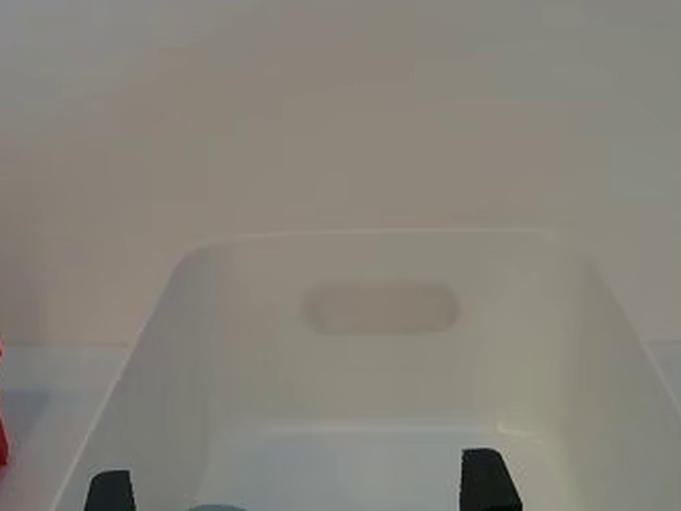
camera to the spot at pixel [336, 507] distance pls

0.389 metres

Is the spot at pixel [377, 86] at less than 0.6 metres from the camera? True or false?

true

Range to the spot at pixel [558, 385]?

0.394 metres

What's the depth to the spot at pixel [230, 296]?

0.404 metres

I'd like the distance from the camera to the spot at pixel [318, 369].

0.429 metres

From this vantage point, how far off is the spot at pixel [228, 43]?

0.430 metres

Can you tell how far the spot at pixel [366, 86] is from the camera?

0.438 metres

